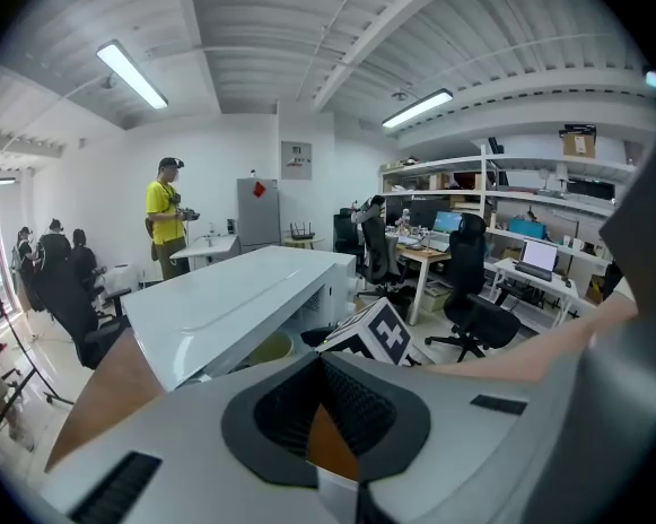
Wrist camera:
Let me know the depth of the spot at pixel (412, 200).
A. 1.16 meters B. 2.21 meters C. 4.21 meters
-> B
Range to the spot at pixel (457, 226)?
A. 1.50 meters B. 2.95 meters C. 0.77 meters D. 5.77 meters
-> A
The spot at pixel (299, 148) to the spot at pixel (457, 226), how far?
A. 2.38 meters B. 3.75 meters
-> A
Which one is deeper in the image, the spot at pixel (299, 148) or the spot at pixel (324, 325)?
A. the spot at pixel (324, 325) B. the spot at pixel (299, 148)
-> B
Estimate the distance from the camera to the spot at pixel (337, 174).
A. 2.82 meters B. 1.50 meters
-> A
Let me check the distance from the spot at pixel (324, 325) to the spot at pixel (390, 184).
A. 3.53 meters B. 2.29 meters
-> A
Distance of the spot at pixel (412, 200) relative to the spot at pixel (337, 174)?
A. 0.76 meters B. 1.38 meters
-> B
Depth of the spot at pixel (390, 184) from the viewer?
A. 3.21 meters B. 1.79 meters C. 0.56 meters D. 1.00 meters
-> A
